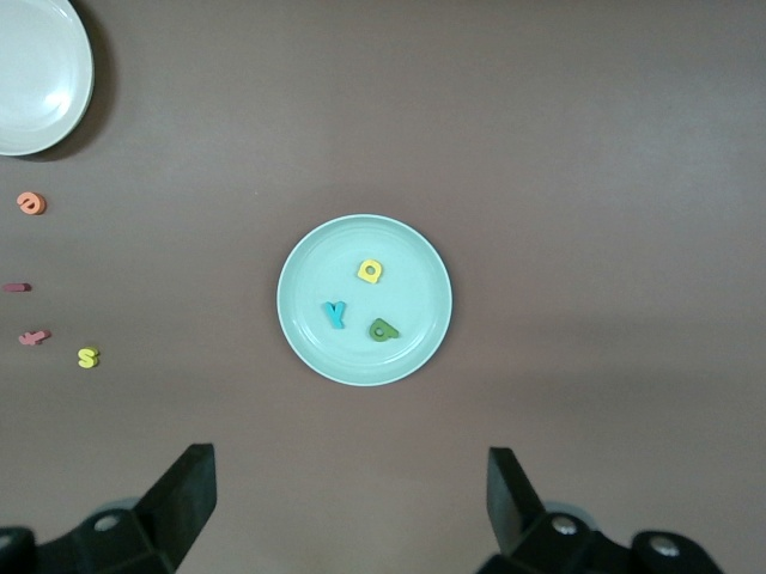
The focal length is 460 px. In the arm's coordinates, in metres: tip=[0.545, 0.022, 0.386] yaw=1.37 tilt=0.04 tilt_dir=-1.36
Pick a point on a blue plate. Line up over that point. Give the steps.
Blue plate: at (339, 340)
Spot straight below the gripper: (387, 295)
Error right in the image ~ -0.058 m
Error up in the image ~ -0.054 m
Image right, in the arm's axes = (cos(yaw), sin(yaw)) = (cos(1.37), sin(1.37)) = (0.199, 0.980)
Image up, in the arm's axes = (-sin(yaw), cos(yaw)) = (-0.980, 0.199)
Move = error right * image right + error up * image up = -0.058 * (0.199, 0.980) + (-0.054) * (-0.980, 0.199) = (0.041, -0.068) m
Target = tip + move = (0.545, 0.022) + (0.041, -0.068) = (0.586, -0.046) m
Distance to move = sqrt(0.041**2 + (-0.068)**2) = 0.079 m
Lined up before moving (within 0.02 m)? 0.079 >= 0.02, so no
